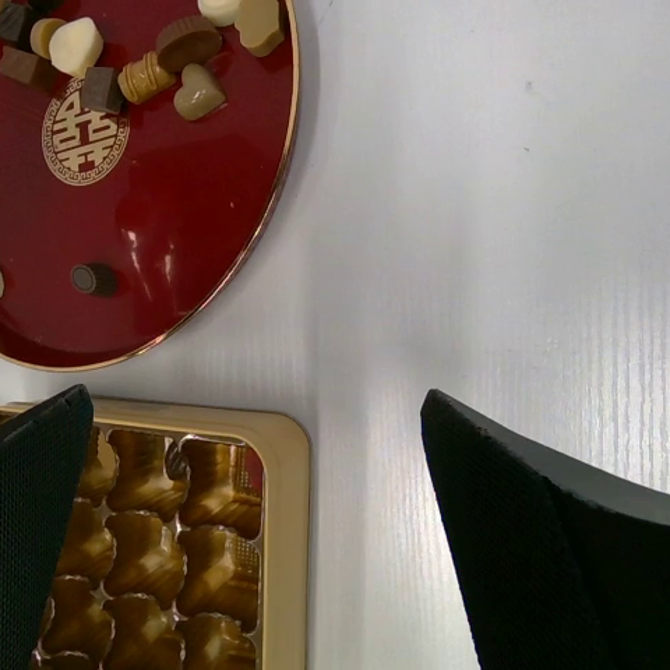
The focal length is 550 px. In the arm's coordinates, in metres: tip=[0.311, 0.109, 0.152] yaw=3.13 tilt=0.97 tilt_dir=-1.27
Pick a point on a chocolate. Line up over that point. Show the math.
Chocolate: pixel (189, 41)
Spot straight below the gripper: (371, 378)
Offset right in the picture ≈ -0.093 m
Offset up in the picture ≈ 0.181 m
Picture right, in the arm's axes = (cos(yaw), sin(yaw)) = (cos(3.13), sin(3.13)) = (-1.000, 0.012)
Picture up, in the arm's axes = (-sin(yaw), cos(yaw)) = (-0.012, -1.000)
Move = offset right × picture right + offset up × picture up = -0.093 × (-1.000, 0.012) + 0.181 × (-0.012, -1.000) = (0.091, -0.182) m
New position = tip + move = (0.311, 0.109) + (0.091, -0.182) = (0.402, -0.073) m
Length of the move = √(0.091² + (-0.182)²) = 0.203 m
Lined up before the move (within 0.02 m)? 0.203 ≥ 0.02, so no
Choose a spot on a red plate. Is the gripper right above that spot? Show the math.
Red plate: pixel (176, 212)
Spot straight below the gripper: (371, 378)
Offset right in the picture ≈ -0.112 m
Offset up in the picture ≈ 0.093 m
Picture right, in the arm's axes = (cos(yaw), sin(yaw)) = (cos(3.13), sin(3.13)) = (-1.000, 0.012)
Picture up, in the arm's axes = (-sin(yaw), cos(yaw)) = (-0.012, -1.000)
Move = offset right × picture right + offset up × picture up = -0.112 × (-1.000, 0.012) + 0.093 × (-0.012, -1.000) = (0.111, -0.094) m
New position = tip + move = (0.311, 0.109) + (0.111, -0.094) = (0.422, 0.015) m
Length of the move = √(0.111² + (-0.094)²) = 0.145 m
Lined up (within 0.02 m)? 0.145 ≥ 0.02, so no
